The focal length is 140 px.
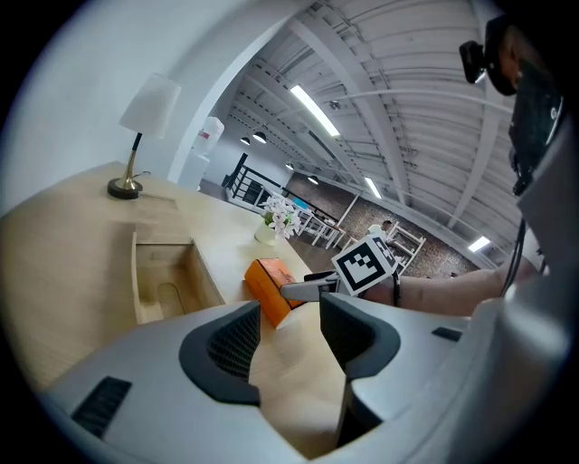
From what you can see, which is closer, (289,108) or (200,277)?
(200,277)

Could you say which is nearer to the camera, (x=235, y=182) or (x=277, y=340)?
(x=277, y=340)

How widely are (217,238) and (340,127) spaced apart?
11.720 feet

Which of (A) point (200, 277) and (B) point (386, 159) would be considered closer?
(A) point (200, 277)

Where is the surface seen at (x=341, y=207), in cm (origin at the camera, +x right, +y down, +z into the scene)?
(185.3, -85.5, 478.0)

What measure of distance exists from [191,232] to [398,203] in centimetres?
530.9

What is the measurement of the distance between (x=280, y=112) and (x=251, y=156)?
2.04 meters

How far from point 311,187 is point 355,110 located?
3385mm

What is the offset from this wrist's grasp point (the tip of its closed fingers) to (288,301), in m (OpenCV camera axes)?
(-0.013, 0.086, 0.141)

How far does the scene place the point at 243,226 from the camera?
2.068 feet

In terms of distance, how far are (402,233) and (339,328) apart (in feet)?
16.65

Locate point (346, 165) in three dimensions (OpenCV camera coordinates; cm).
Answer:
(174.0, -205.3, 389.7)

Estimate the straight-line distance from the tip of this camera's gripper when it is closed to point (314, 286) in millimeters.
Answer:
117

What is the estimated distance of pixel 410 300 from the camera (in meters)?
0.16

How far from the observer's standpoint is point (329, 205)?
491.9 cm

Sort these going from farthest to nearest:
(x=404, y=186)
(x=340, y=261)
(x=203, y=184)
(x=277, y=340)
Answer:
1. (x=203, y=184)
2. (x=404, y=186)
3. (x=277, y=340)
4. (x=340, y=261)

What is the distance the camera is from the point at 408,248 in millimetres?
3515

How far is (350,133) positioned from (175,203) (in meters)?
3.64

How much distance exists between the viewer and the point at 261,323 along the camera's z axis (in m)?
0.25

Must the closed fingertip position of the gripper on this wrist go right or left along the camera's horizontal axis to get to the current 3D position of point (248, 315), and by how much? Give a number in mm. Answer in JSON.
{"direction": "left", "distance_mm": 34}

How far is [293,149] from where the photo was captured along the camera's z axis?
4.85 metres

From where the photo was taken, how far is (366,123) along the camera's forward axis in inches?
80.35

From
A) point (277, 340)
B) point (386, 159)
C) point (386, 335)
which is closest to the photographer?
point (386, 335)

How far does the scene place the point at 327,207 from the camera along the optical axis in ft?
16.20

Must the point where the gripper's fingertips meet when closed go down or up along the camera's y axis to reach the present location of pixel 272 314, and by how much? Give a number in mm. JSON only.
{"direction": "down", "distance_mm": 128}

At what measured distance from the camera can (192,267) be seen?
0.761ft

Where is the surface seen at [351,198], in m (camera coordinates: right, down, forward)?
(2.223, -1.157, 4.697)
